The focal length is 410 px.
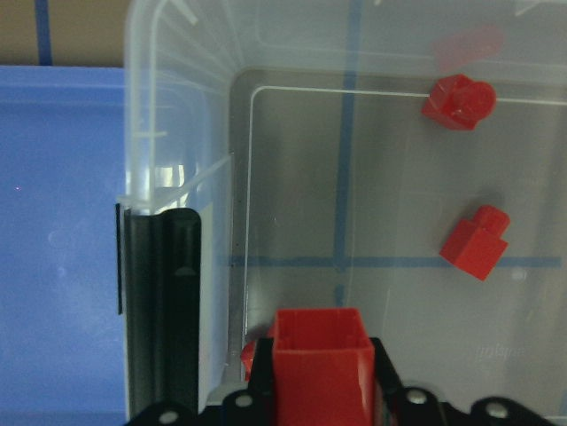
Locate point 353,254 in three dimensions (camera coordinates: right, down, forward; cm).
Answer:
(5.9, 3.4, 35.7)

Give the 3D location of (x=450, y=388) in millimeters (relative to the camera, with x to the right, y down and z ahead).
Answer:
(158, 166, 393)

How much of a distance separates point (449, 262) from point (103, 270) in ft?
0.950

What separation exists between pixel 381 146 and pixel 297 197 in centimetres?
8.0

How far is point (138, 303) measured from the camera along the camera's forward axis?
180 millimetres

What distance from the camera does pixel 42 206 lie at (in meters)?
0.337

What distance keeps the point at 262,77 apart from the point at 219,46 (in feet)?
0.236

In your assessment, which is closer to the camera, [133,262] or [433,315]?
[133,262]

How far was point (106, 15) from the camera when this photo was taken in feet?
0.999

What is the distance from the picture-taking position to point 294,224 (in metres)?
0.349

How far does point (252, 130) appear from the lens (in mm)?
329

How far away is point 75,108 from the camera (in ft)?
1.048

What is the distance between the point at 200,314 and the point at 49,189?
0.708 ft

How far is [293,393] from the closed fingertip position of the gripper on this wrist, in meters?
0.029

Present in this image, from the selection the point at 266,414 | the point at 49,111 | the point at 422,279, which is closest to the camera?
the point at 266,414

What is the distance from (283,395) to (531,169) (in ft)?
1.021

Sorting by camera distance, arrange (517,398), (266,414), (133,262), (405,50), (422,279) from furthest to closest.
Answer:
1. (517,398)
2. (422,279)
3. (405,50)
4. (133,262)
5. (266,414)

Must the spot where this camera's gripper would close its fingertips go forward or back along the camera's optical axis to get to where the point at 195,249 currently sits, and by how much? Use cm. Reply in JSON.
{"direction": "forward", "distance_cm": 2.7}

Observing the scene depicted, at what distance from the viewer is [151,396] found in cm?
19.3

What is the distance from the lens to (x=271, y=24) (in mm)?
255

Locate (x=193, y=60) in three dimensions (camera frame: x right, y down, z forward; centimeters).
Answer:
(-5.0, -8.3, 22.1)

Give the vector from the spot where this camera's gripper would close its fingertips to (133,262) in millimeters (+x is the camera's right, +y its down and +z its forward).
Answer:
(-78, -37, 15)

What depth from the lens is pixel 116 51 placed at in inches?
12.23

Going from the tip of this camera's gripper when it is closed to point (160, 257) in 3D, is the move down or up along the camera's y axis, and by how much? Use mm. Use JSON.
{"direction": "up", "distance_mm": 39}

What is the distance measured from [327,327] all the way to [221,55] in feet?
0.618

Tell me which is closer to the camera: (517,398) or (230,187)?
(230,187)

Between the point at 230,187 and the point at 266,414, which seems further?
the point at 230,187
